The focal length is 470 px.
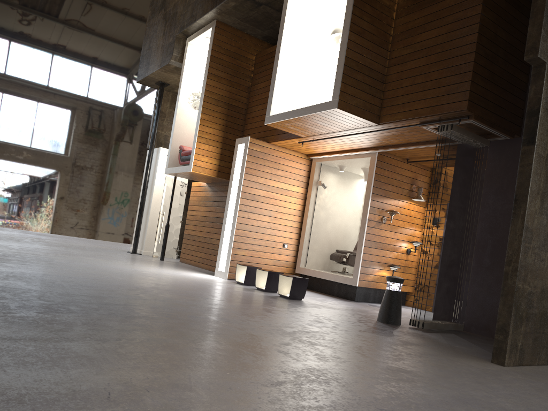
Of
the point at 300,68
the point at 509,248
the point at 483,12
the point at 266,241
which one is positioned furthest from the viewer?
the point at 266,241

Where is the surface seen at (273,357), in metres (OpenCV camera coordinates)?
(0.00, 1.01, 3.71)

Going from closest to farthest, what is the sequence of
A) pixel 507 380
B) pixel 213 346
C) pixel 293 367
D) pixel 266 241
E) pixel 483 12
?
pixel 293 367 < pixel 213 346 < pixel 507 380 < pixel 483 12 < pixel 266 241

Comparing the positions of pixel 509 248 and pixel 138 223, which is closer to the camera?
pixel 509 248

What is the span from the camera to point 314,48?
9200 millimetres

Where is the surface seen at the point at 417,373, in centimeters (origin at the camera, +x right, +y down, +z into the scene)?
(119, 120, 393)

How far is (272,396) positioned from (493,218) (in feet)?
19.1

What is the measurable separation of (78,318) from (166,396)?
1879 millimetres

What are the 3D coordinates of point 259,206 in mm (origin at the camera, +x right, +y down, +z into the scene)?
(-310, -489, 10359)

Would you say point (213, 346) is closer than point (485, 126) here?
Yes

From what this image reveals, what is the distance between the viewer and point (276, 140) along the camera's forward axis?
33.2 feet

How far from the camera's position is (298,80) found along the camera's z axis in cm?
902

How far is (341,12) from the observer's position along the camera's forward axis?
938 cm

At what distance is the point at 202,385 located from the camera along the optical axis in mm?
2761

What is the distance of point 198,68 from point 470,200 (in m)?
7.94

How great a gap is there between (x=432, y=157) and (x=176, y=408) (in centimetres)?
818

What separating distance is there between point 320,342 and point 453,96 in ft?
13.4

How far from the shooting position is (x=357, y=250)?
9.43m

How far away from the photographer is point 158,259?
1301 cm

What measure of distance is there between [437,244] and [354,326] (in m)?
1.79

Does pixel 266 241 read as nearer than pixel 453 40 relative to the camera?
No

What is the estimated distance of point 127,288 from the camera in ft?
20.8

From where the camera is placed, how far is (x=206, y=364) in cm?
322
